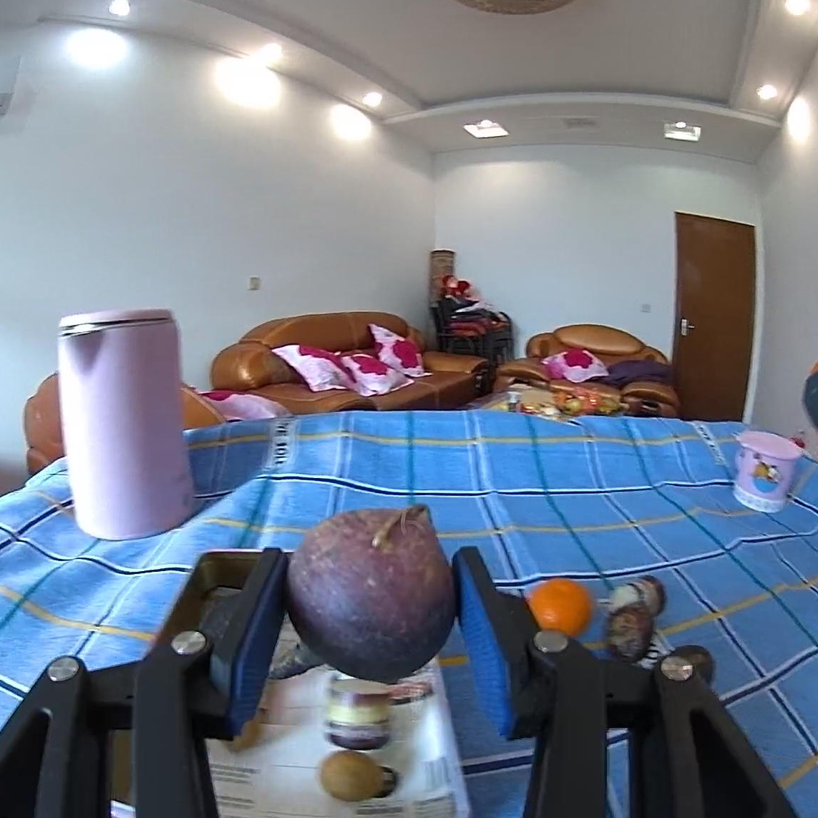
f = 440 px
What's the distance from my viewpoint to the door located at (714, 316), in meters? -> 3.061 m
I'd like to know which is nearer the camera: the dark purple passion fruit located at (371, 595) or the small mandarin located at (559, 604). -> The dark purple passion fruit
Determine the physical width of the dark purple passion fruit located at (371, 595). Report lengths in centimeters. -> 4.1 cm
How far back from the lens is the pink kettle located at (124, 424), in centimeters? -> 34.9 cm
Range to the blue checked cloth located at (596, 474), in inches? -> 19.0 in
